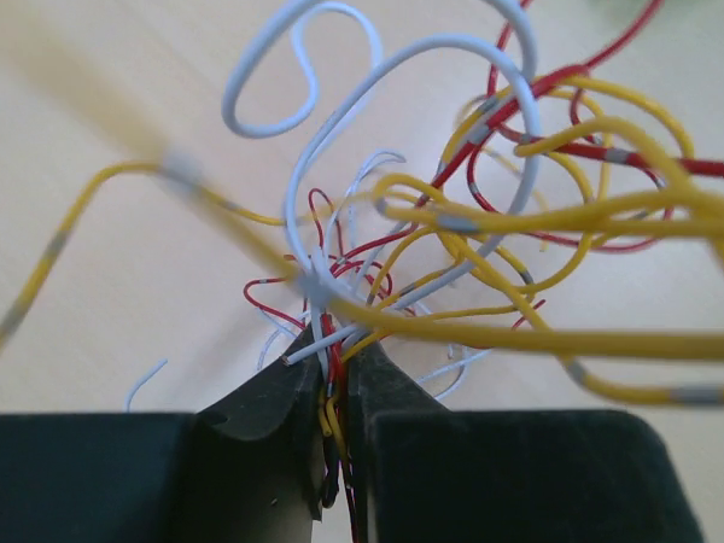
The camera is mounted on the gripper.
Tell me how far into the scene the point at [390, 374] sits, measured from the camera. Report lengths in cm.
Roughly 10 centimetres
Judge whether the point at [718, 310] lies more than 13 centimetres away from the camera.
Yes
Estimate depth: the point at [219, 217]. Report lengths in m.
Roughly 0.22 metres
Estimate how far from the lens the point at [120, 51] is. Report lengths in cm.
Roughly 22 centimetres
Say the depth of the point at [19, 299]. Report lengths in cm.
Roughly 21 centimetres
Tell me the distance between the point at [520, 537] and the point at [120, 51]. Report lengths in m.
Roughly 0.26 metres
